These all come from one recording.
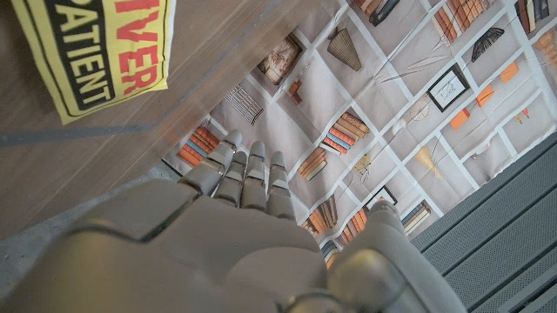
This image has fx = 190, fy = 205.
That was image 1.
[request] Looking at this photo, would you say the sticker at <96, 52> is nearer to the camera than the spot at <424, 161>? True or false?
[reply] True
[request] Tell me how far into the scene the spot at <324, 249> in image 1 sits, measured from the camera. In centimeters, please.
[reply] About 80.8 centimeters
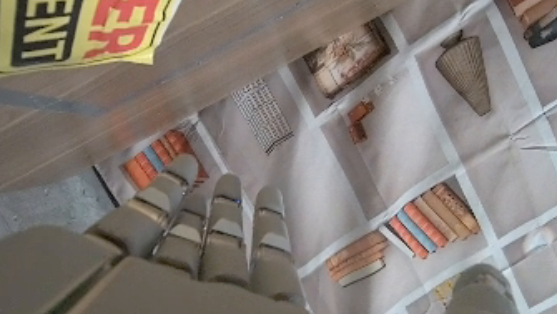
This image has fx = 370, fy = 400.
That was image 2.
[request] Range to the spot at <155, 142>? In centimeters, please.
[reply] About 69.8 centimeters
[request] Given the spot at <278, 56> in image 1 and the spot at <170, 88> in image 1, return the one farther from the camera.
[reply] The spot at <278, 56> in image 1
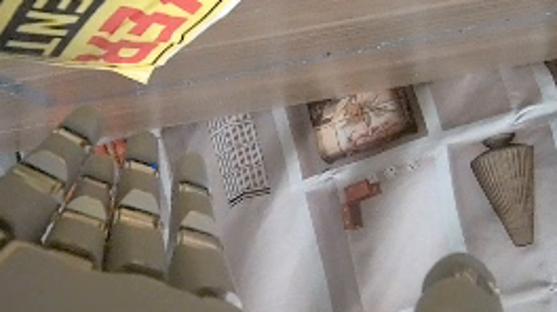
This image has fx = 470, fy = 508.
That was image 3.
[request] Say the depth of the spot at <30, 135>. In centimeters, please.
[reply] About 50.6 centimeters
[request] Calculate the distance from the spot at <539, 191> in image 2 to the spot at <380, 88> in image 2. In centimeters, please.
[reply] About 32.4 centimeters
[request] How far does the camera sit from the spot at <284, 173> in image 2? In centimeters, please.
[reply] About 67.4 centimeters
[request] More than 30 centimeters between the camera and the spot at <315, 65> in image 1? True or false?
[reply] True
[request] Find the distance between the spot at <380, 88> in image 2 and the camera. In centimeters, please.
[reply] About 64.5 centimeters
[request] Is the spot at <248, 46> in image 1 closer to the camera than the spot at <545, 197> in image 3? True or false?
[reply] True
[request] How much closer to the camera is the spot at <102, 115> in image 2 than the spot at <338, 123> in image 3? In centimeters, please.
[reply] 24.9 centimeters
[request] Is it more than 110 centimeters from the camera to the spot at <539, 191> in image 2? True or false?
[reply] False
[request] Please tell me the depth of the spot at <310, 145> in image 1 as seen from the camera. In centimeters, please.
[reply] About 66.9 centimeters
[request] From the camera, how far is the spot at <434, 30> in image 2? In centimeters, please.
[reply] About 63.2 centimeters
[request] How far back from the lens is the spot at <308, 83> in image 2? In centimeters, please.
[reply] About 65.9 centimeters
